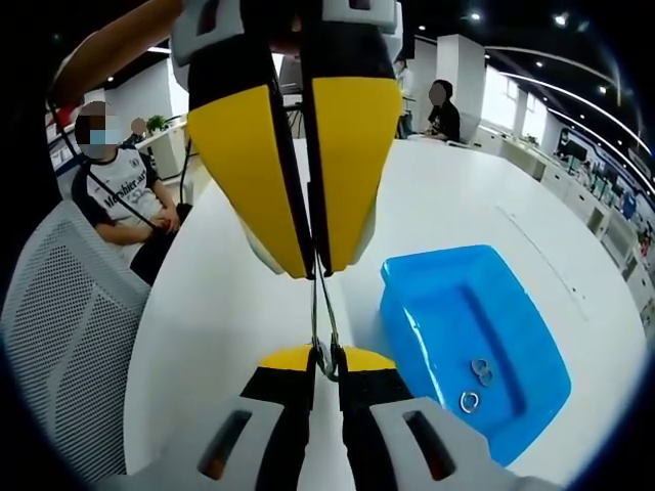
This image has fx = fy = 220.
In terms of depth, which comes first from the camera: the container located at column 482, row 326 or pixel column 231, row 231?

container located at column 482, row 326

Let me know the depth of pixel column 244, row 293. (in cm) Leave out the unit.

19.3

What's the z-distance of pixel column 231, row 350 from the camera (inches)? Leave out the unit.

5.9

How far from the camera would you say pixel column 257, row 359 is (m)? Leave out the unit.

0.145

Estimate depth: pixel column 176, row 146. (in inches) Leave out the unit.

93.1

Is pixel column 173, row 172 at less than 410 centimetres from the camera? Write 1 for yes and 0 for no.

1

